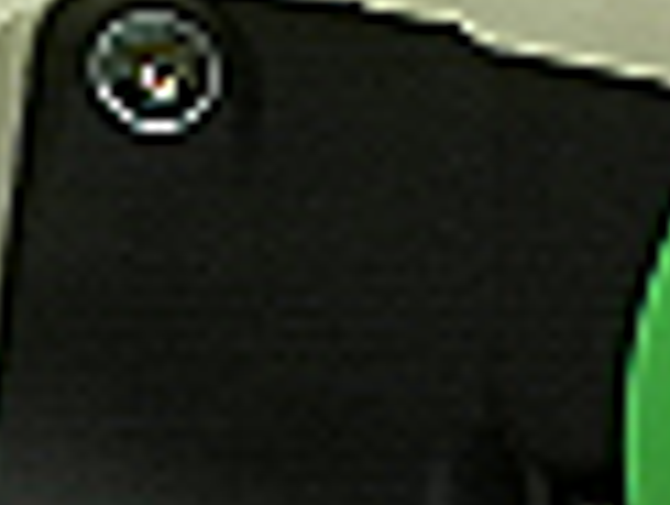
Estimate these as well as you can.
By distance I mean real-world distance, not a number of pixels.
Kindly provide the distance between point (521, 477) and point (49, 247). 22.5cm
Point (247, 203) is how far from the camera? 46.7cm
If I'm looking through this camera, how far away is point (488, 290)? 48.2cm
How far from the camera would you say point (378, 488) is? 45.2cm
